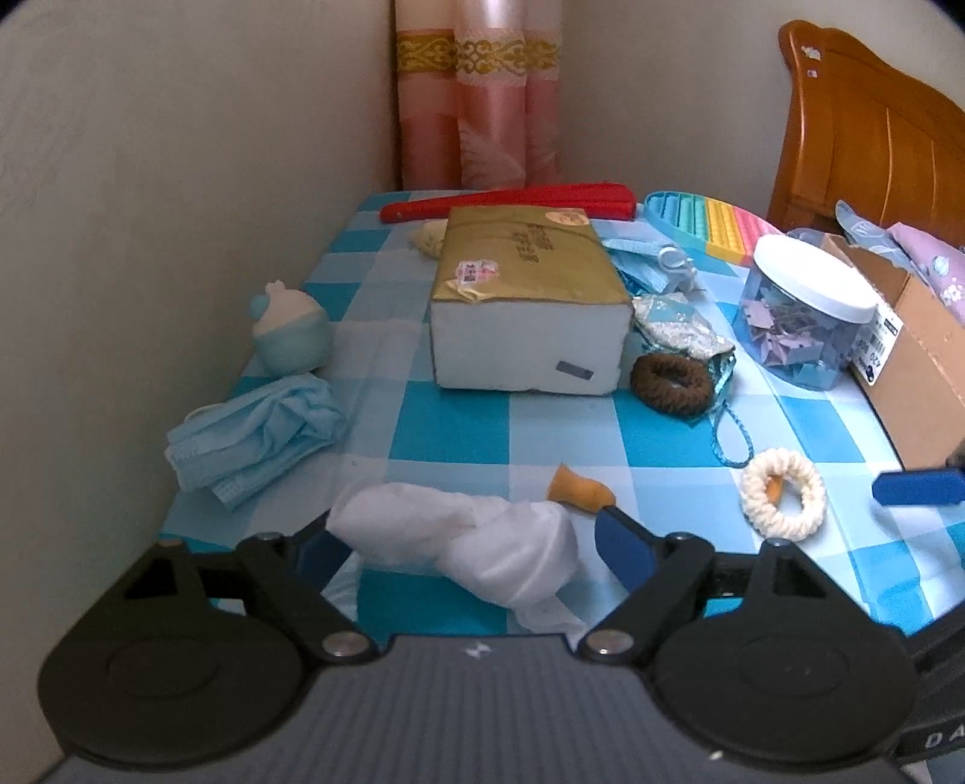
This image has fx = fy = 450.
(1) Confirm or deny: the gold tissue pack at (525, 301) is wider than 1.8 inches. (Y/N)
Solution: Y.
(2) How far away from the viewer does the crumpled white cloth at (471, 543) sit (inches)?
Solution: 5.2 inches.
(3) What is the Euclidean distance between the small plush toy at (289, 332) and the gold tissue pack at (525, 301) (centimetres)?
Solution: 12.2 centimetres.
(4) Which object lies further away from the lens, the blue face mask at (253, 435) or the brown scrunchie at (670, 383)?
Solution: The brown scrunchie.
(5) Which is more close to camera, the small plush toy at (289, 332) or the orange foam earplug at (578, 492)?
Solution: The orange foam earplug.
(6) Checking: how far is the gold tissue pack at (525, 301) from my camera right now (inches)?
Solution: 7.8 inches.
